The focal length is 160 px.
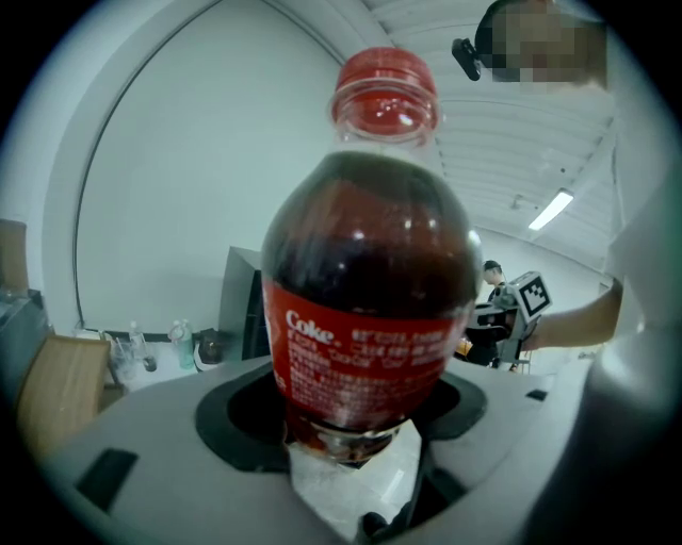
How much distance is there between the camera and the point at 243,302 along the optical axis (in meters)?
0.37

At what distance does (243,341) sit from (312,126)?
1.24m

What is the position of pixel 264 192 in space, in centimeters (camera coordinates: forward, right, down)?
(79.7, -43.3, -45.4)

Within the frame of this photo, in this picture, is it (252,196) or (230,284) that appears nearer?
(230,284)

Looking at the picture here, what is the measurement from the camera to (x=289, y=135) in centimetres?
76.0

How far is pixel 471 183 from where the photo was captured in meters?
2.00

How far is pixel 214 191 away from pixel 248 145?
11.76 inches

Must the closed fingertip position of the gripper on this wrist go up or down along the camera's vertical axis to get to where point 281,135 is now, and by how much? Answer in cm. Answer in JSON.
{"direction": "up", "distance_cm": 84.9}

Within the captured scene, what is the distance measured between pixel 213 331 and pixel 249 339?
60.4cm

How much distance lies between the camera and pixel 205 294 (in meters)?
0.71

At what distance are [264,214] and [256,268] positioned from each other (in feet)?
2.10

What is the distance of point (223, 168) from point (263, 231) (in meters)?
0.40

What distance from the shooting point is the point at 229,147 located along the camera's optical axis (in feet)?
1.89

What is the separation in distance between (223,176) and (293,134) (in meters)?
0.49

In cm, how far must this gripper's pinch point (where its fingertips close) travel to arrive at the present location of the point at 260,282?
31.4

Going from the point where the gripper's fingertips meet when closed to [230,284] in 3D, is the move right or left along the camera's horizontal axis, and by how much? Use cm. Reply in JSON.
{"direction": "left", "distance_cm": 38.7}

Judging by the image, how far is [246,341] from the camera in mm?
361

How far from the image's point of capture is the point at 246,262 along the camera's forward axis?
398mm

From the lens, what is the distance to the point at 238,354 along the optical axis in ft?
1.26

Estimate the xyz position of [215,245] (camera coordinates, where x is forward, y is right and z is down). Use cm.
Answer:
(69.4, -64.5, -14.1)

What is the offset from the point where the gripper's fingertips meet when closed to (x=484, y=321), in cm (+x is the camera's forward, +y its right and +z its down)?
(10.4, 23.1, 3.0)

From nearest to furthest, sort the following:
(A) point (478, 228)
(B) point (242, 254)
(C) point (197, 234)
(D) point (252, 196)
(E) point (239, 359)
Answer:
(E) point (239, 359), (B) point (242, 254), (C) point (197, 234), (D) point (252, 196), (A) point (478, 228)

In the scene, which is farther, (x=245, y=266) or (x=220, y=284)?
(x=220, y=284)

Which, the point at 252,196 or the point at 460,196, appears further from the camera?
the point at 460,196

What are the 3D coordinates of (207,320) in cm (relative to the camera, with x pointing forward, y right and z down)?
(74.0, -76.7, 27.3)

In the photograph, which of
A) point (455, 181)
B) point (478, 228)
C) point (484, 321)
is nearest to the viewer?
point (484, 321)

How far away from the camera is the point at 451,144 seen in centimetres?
151.6
